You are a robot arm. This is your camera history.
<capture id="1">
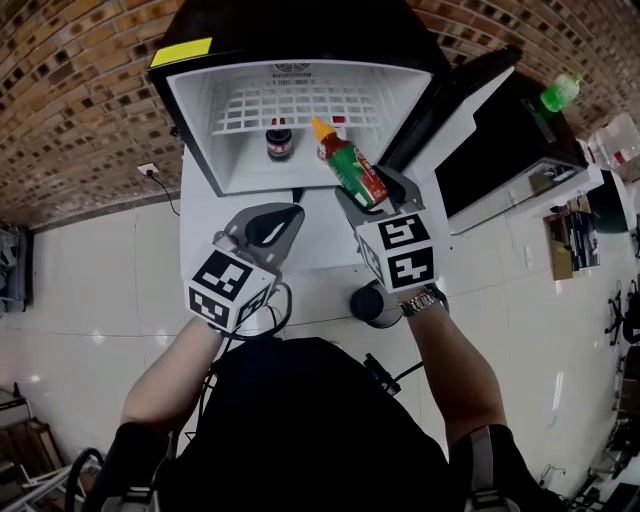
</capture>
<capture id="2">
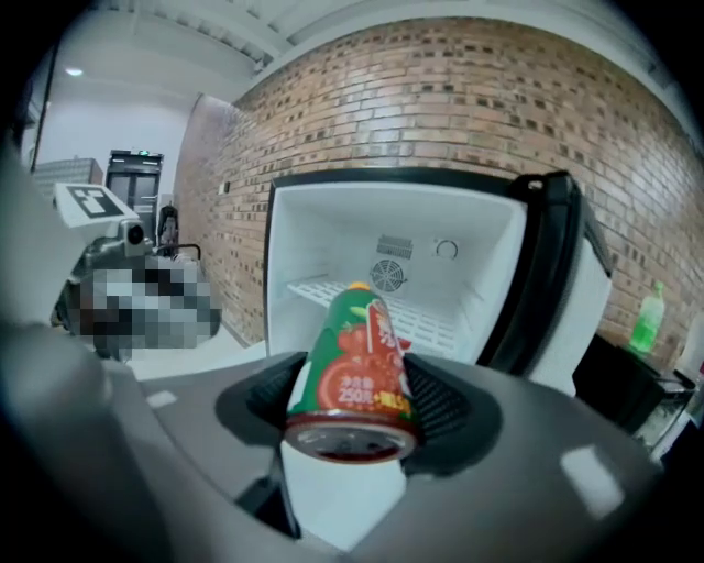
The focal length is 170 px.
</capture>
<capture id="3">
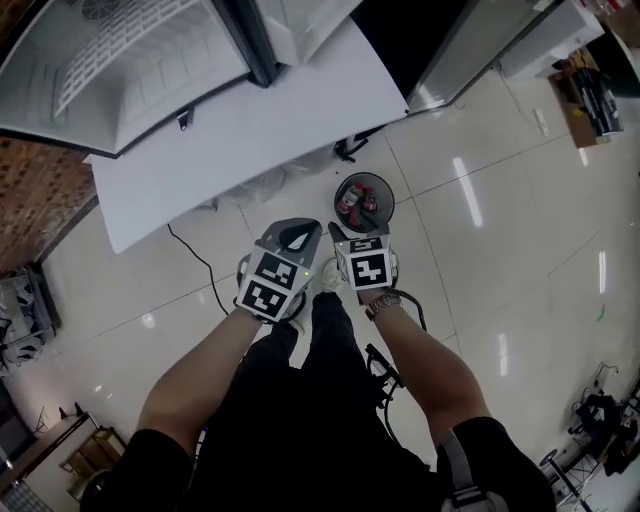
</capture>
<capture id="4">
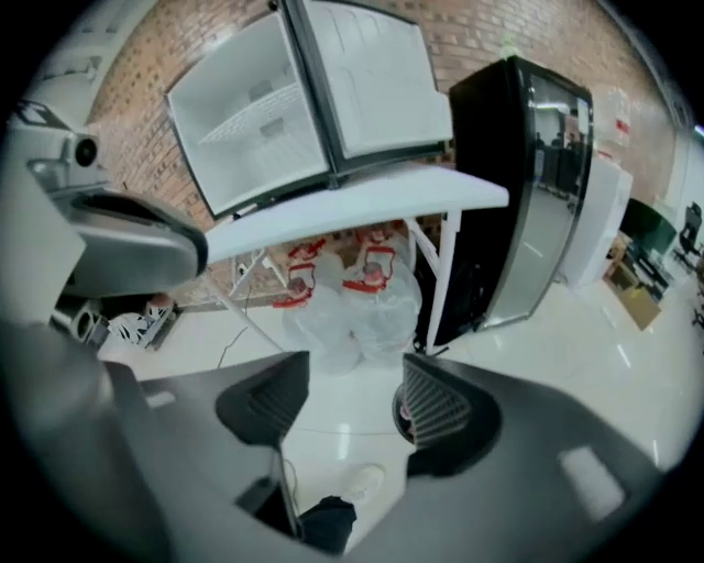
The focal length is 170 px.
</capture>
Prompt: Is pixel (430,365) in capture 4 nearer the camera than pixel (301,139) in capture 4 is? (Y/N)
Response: Y

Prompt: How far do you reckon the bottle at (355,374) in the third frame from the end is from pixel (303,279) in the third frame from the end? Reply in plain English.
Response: Roughly 13.8 in.

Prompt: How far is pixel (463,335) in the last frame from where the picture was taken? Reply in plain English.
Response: About 28.5 in.

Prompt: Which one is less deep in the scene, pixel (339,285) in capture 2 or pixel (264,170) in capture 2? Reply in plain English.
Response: Pixel (339,285) in capture 2, I think.

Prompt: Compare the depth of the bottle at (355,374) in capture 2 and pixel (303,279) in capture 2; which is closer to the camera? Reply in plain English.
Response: The bottle at (355,374) in capture 2 is nearer.

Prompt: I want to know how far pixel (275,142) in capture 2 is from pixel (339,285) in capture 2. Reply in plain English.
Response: Estimated: 39.9 in.

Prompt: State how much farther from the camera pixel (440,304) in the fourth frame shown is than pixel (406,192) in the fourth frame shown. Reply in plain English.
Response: Roughly 9.5 in.

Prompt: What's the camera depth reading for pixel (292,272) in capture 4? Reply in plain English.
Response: The camera is 23.3 in from pixel (292,272) in capture 4.

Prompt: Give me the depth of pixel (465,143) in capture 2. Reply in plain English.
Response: Somewhere near 15.5 in.

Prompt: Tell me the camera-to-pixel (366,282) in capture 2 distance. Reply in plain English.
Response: Roughly 17.2 in.

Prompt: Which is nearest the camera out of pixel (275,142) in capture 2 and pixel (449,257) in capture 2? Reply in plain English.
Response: pixel (449,257) in capture 2

